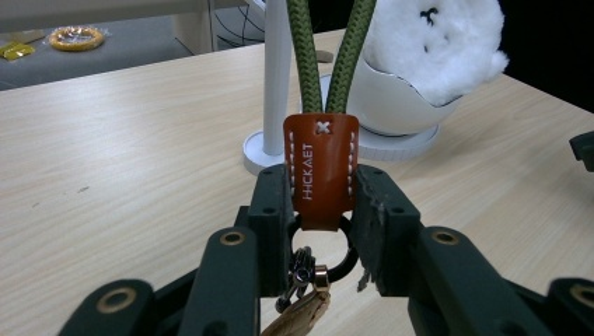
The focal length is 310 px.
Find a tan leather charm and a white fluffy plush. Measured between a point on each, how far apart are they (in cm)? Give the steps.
Tan leather charm: at (320, 133), depth ~ 8.5 cm
White fluffy plush: at (433, 48), depth ~ 27.9 cm
Difference across the image ~ 15.7 cm
Depth difference = 27.9 - 8.5 = 19.4 cm
Total distance = sqrt(difference across the image**2 + depth difference**2) = sqrt(15.7**2 + 19.4**2) = 25.0 cm
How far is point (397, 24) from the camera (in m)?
0.259
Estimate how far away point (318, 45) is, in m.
0.527
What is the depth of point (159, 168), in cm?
27.9
